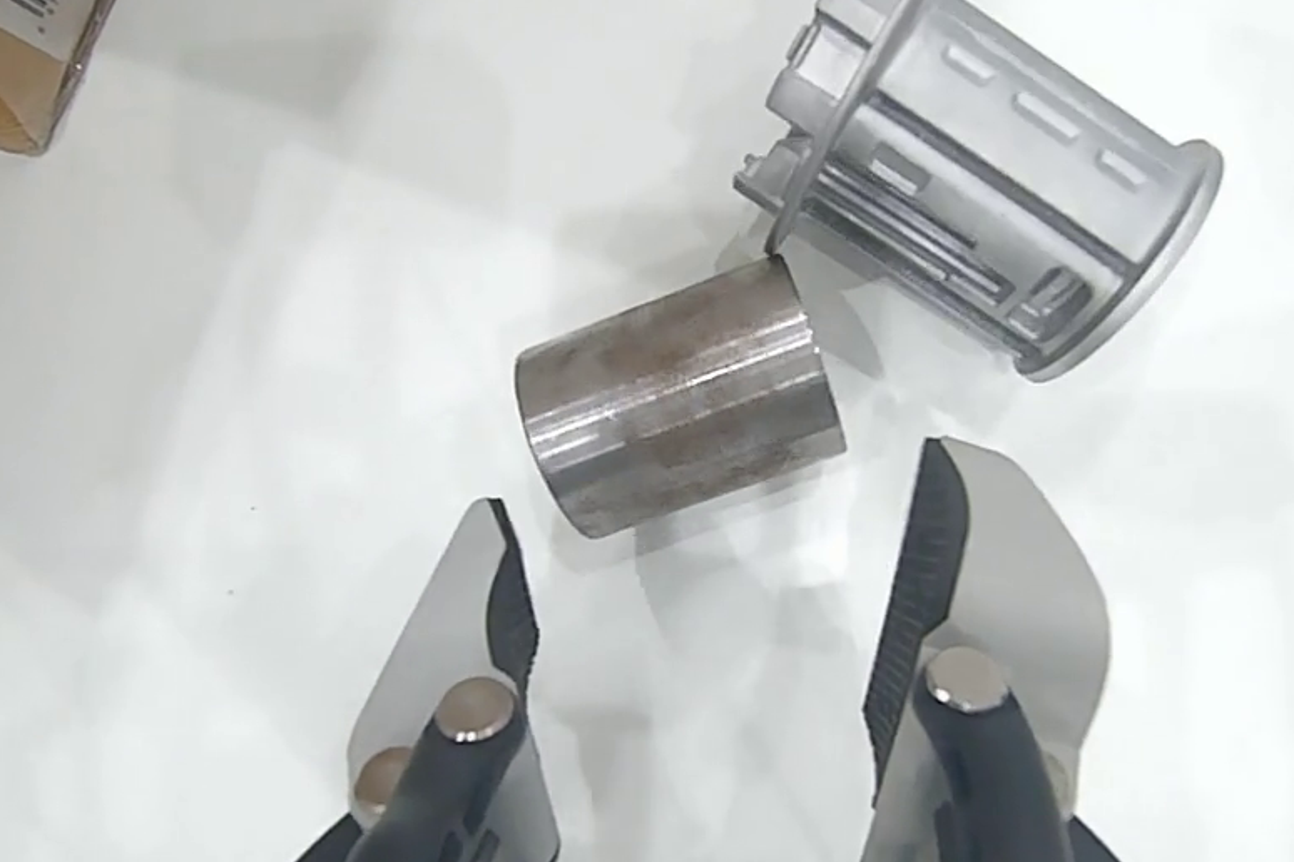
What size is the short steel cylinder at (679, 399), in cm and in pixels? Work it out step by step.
True size ≈ 5.1 cm
Edge pixels: (534, 452), (817, 350)
Size in the image = sqrt((817 - 534)^2 + (452 - 350)^2) = 301 px
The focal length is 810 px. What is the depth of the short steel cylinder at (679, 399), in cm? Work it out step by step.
Depth = focal length * true size / size in the image = 810 * 5.1 / 301 = 13.7 cm
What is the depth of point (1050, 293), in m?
0.126
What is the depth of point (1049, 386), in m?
0.163
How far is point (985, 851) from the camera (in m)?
0.070
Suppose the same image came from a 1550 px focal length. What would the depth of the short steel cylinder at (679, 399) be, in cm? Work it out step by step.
Depth = focal length * true size / size in the image = 1550 * 5.1 / 301 = 26.3 cm
